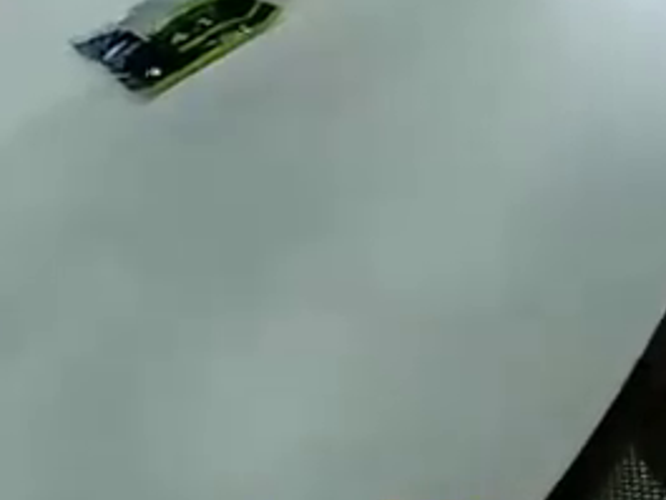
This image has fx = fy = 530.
Operator: Is the white table seen at (325, 214) less than 500 millimeters out from the lens? True or false?
Robot: True
Operator: Is the point at (18, 403) less than 90 millimeters out from the lens? True or false?
Robot: False
Operator: Measured from the camera, is the point at (594, 340) farther than the flat green-and-black sachet seen at (174, 33)? True or false?
Robot: False
Operator: the point at (589, 134) further from lens than the point at (81, 76)
True or false?
Robot: False
Operator: In this picture, how far from the camera is the point at (96, 8) in mm?
Robot: The image puts the point at (96, 8) at a depth of 433 millimeters.
Operator: At what distance from the camera does the point at (541, 272) appear in mm?
Robot: From the lens, the point at (541, 272) is about 191 millimeters away.
Operator: need distance the white table seen at (325, 214) to the flat green-and-black sachet seen at (174, 33)
In mm, please.
Robot: The white table seen at (325, 214) and the flat green-and-black sachet seen at (174, 33) sit about 221 millimeters from each other.
